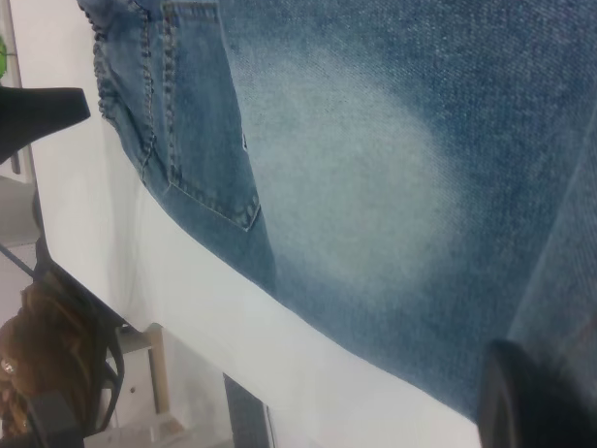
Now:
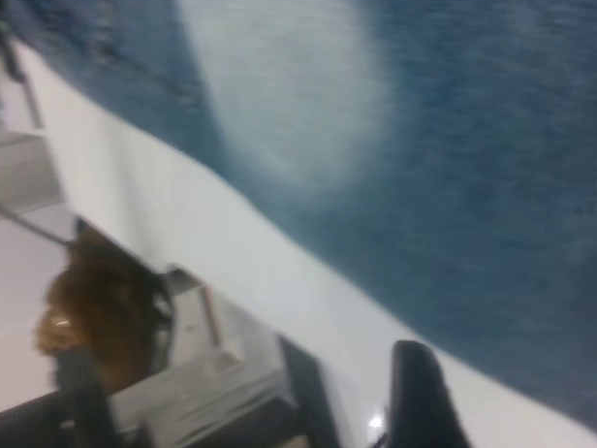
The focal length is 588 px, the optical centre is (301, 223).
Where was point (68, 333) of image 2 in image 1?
[12, 380]
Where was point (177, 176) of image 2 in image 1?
[178, 251]
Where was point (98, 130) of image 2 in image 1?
[102, 196]
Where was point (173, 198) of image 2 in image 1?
[170, 268]
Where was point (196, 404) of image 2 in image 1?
out of view
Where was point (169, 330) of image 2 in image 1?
[113, 389]
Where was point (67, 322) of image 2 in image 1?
[12, 369]
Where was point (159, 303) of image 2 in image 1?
[108, 359]
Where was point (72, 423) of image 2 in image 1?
out of view
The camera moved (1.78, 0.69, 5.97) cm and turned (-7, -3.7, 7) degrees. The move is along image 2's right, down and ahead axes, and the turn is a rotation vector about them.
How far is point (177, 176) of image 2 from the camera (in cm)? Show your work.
In image 1: (178, 251)
Lens distortion: small
Corrected for the turn = (178, 251) rotated by (7, 3.7, -7) degrees = (217, 192)
Parallax in x = 217 - 177 = 40 px
Pixels from centre = 217 - 301 = -84 px
Depth = (focal length · move right - pixels from centre · move ahead) / parallax = (588 · 1.78 - (-84) · 5.97) / 40 = (1046.64 - (-501.48)) / 40 = 1548.12 / 40 = 38.7 cm
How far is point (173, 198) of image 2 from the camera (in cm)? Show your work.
In image 1: (170, 268)
Lens distortion: small
Corrected for the turn = (170, 268) rotated by (7, 3.7, -7) degrees = (212, 209)
Parallax in x = 212 - 173 = 39 px
Pixels from centre = 212 - 301 = -89 px
Depth = (focal length · move right - pixels from centre · move ahead) / parallax = (588 · 1.78 - (-89) · 5.97) / 39 = (1046.64 - (-531.33)) / 39 = 1577.97 / 39 = 40.5 cm
